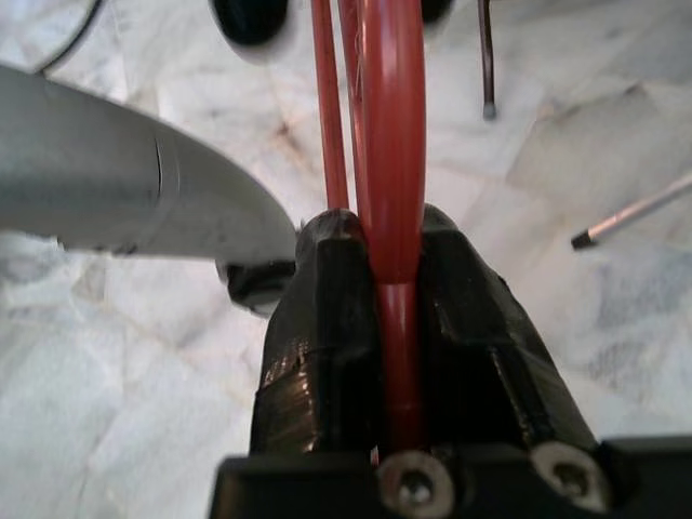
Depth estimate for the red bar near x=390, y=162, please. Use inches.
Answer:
~2.4 inches
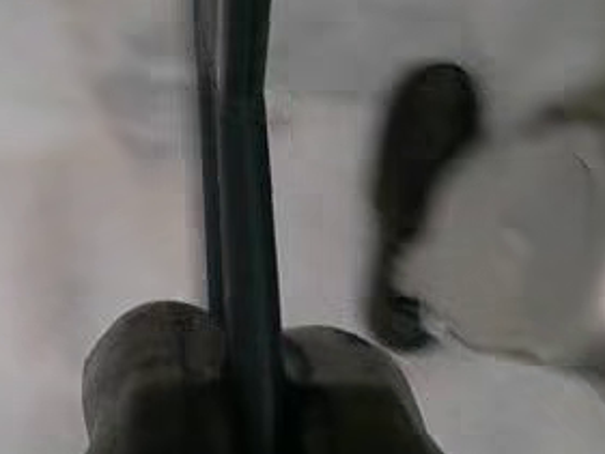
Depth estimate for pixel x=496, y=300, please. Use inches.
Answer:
~12.1 inches
